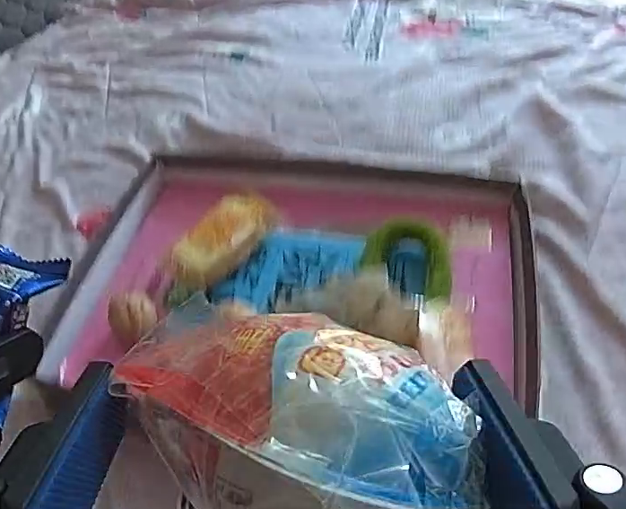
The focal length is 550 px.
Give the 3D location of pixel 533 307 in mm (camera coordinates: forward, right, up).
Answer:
(316, 134, -33)

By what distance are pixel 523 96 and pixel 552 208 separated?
0.519 ft

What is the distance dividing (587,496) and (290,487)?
48mm

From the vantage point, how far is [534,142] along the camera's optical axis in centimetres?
45.5

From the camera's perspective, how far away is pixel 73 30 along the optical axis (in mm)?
729

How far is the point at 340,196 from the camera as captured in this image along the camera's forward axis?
1.421ft

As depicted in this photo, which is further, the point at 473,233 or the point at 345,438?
the point at 473,233

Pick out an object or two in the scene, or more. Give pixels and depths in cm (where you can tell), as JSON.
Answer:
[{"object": "pink floor", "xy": [154, 243], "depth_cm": 41.3}, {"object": "yellow snack bar", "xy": [221, 234], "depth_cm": 38.2}, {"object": "clear wrapped bowl", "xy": [307, 432]}, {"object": "walnut", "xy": [132, 312], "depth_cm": 34.2}, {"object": "green ring", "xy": [410, 243]}]

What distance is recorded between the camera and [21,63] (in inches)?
25.98

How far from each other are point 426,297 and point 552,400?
10.3 centimetres

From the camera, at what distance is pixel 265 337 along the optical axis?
10.5 cm

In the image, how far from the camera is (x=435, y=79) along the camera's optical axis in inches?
21.18

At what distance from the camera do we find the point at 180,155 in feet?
1.484

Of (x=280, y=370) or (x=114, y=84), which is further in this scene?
(x=114, y=84)

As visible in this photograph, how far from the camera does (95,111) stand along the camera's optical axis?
1.826ft

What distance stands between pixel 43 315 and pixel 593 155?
0.466m

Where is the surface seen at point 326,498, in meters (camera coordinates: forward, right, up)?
(0.084, 0.002, -0.040)

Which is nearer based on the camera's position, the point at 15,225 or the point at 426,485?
the point at 426,485
